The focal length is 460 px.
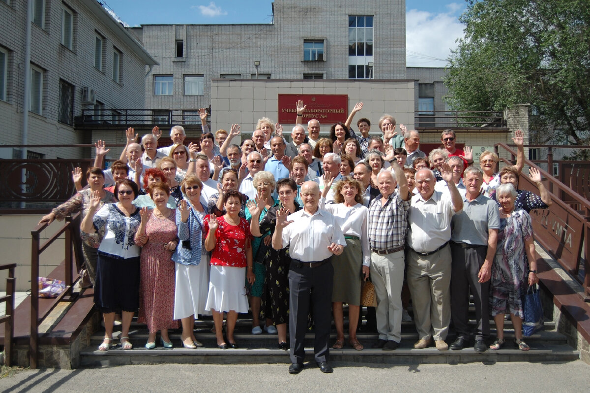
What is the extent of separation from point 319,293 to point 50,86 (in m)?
15.0

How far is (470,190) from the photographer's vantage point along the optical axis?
4926mm

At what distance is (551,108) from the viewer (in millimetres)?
19234

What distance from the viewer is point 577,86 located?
1769cm

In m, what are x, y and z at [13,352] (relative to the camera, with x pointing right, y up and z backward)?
(-2.88, -1.59, -4.72)

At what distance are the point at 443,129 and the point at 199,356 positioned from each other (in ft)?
45.3

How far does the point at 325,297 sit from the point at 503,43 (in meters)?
18.9

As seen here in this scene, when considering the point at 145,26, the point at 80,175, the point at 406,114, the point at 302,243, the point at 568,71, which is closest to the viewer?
the point at 302,243

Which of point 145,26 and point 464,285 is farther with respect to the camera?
point 145,26

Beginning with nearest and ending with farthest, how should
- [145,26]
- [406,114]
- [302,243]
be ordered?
1. [302,243]
2. [406,114]
3. [145,26]

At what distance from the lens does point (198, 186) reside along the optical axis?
5.00m

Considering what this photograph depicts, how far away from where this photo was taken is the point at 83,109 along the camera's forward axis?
59.0 feet

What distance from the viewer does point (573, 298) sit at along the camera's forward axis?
17.7ft

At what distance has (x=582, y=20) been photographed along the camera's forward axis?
1730cm

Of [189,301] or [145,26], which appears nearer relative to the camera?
[189,301]

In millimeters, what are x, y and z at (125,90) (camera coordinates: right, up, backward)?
(-7954, 4952, -21625)

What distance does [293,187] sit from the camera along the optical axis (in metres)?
4.72

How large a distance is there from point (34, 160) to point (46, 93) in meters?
9.72

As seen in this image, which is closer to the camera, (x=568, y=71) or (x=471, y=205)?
(x=471, y=205)

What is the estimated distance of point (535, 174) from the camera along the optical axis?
5488 millimetres

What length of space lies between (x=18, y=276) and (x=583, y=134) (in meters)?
21.5

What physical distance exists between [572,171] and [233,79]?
27.1ft

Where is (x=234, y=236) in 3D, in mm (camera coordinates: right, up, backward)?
(-640, -417, -4855)
